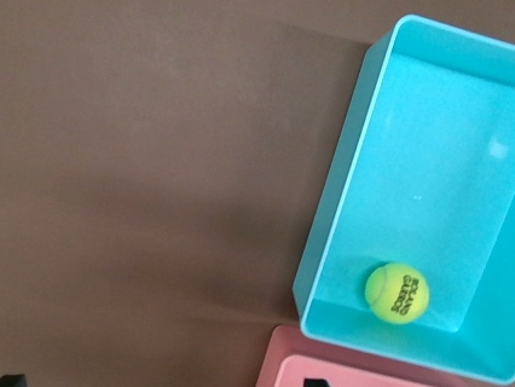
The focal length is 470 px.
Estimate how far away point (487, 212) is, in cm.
55.4
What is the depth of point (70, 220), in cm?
55.4
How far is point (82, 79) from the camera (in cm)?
52.2
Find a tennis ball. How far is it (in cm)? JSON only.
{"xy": [397, 293], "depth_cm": 52.8}
